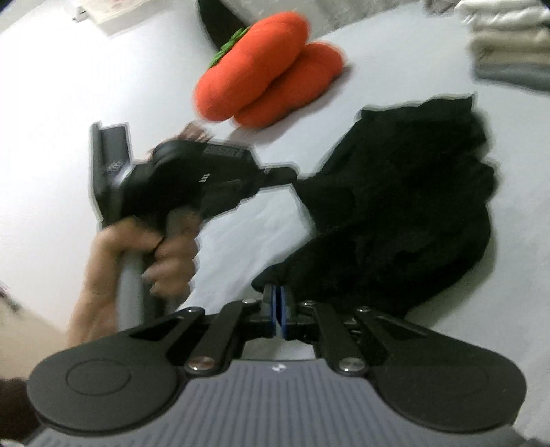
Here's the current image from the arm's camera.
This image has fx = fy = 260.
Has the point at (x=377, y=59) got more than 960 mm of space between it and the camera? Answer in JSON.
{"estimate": false}
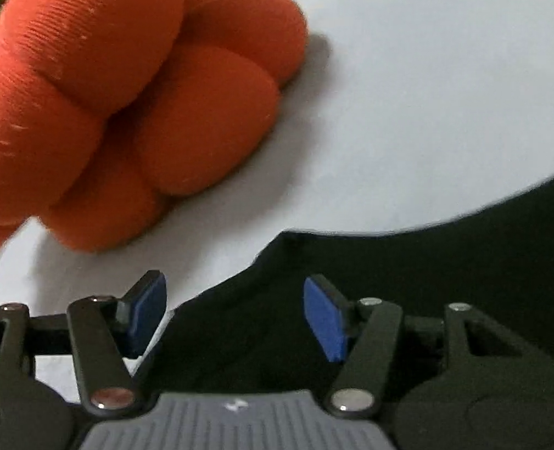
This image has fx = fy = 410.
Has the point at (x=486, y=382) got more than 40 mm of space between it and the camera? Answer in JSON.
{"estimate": true}
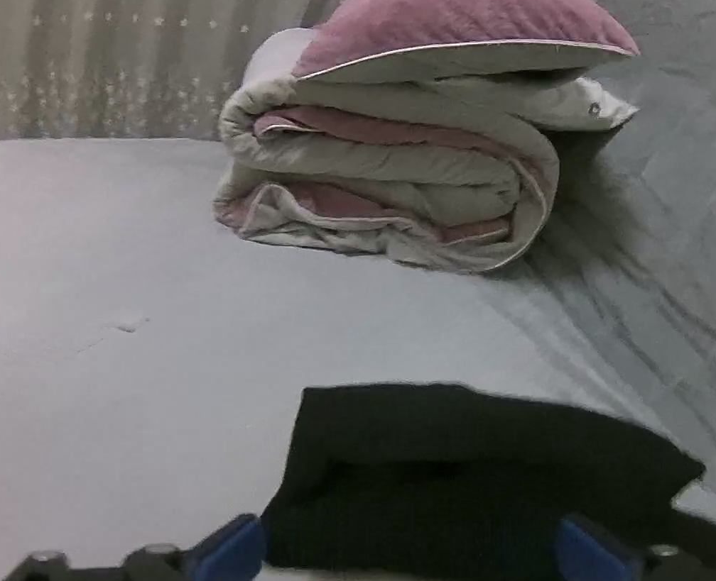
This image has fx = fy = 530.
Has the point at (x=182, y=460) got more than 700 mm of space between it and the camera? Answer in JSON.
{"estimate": false}
